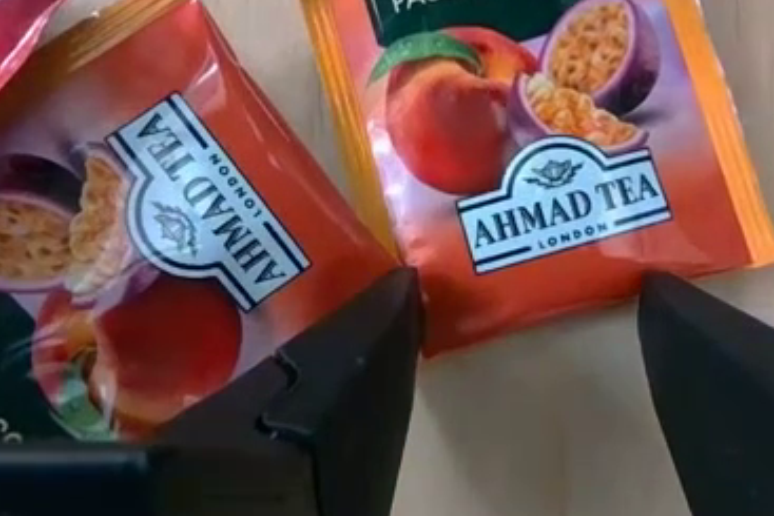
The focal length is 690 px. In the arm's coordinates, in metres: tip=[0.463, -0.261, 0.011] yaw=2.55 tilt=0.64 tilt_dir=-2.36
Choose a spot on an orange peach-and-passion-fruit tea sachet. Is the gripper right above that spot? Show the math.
Orange peach-and-passion-fruit tea sachet: pixel (536, 121)
Where the gripper would land: (540, 308)
Error right in the image ~ -0.002 m
Error up in the image ~ 0.028 m
Image right, in the arm's axes = (cos(yaw), sin(yaw)) = (cos(2.55), sin(2.55)) = (-0.830, 0.558)
Image up, in the arm's axes = (-sin(yaw), cos(yaw)) = (-0.558, -0.830)
Move = error right * image right + error up * image up = -0.002 * (-0.830, 0.558) + 0.028 * (-0.558, -0.830) = (-0.014, -0.024) m
Target = tip + move = (0.463, -0.261) + (-0.014, -0.024) = (0.449, -0.285) m
Distance to move = sqrt((-0.014)**2 + (-0.024)**2) = 0.028 m
Lined up (within 0.02 m)? 0.028 >= 0.02, so no
